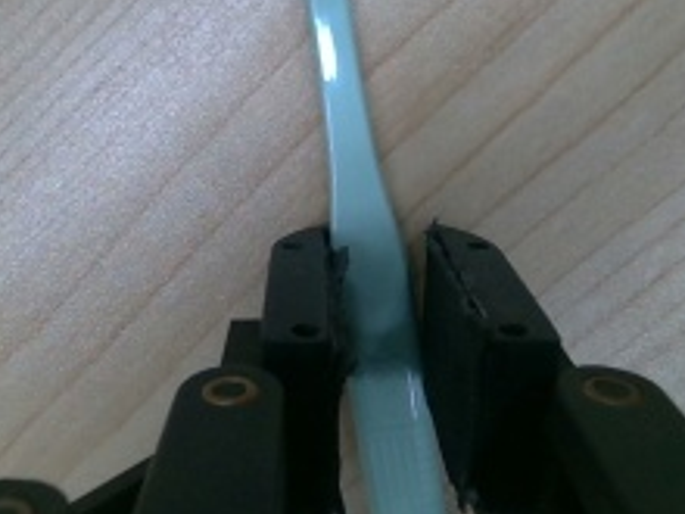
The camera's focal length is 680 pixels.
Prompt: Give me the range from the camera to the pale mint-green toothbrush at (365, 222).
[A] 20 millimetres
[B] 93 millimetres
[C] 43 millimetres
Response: B

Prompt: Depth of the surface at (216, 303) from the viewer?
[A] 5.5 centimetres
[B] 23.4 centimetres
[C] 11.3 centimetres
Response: C

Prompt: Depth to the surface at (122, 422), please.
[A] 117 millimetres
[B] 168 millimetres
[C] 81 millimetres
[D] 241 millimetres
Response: A

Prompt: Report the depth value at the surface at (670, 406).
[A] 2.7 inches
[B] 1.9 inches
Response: A

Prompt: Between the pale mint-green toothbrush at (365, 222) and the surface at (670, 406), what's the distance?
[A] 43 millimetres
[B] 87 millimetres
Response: A

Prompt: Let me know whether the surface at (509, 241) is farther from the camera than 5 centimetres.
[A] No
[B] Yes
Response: B

